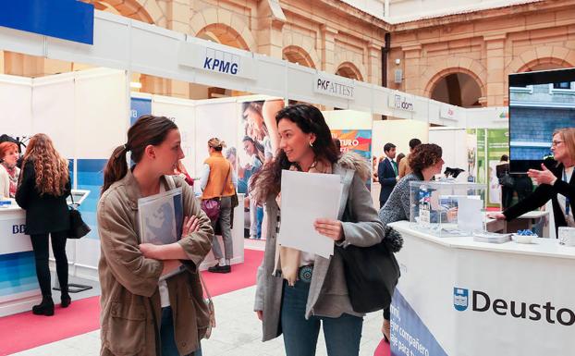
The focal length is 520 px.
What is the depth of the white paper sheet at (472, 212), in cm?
311.5
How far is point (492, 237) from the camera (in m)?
2.90
